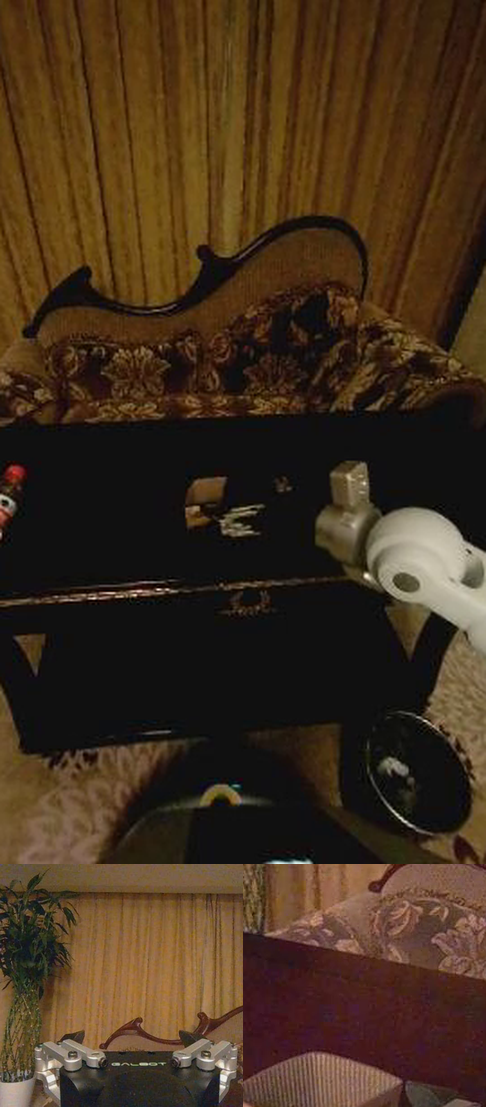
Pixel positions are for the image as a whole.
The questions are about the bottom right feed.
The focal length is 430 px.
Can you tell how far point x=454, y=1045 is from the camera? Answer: 15.5 inches
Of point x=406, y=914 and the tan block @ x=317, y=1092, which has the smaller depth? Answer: the tan block @ x=317, y=1092
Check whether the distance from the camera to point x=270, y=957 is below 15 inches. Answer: no
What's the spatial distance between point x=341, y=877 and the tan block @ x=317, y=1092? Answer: 92.7 inches
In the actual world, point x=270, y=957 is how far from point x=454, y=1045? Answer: 11.8 inches
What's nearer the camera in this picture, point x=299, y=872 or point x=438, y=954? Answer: point x=438, y=954
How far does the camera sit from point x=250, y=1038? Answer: 15.6 inches
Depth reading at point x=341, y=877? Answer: 99.2 inches
